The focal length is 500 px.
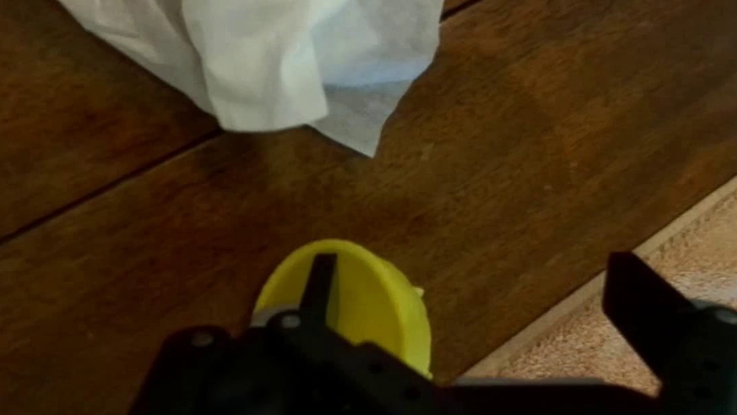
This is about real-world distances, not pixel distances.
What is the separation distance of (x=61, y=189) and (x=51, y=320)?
4.0cm

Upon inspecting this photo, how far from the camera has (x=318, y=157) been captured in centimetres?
17.6

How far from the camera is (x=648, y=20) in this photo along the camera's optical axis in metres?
0.225

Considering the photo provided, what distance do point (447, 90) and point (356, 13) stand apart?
5.2 cm

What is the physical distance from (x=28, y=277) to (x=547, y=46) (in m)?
0.204

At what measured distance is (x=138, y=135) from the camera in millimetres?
154

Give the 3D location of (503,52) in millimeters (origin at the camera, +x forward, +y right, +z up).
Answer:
(198, 54, 62)

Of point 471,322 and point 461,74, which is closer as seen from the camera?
point 461,74

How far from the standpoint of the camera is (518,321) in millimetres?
224

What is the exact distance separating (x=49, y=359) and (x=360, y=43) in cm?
13.7

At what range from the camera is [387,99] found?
179 millimetres

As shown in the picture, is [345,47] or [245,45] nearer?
[245,45]

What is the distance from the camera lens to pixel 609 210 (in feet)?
0.768

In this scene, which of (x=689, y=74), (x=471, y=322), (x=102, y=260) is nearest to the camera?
(x=102, y=260)

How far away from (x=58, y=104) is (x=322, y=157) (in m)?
0.080

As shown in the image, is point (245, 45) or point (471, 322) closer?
point (245, 45)

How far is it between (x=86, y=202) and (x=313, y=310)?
0.081 metres

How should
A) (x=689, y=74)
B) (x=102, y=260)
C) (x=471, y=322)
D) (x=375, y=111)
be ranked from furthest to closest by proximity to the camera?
(x=689, y=74)
(x=471, y=322)
(x=375, y=111)
(x=102, y=260)

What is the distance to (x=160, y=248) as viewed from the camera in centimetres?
16.2

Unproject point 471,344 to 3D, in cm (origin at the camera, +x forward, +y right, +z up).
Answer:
(21.6, 4.5, -5.9)

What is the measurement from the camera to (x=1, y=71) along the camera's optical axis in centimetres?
13.9

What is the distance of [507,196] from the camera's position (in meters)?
0.211

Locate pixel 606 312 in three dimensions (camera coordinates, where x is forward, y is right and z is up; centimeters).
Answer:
(15.8, 7.6, -3.3)
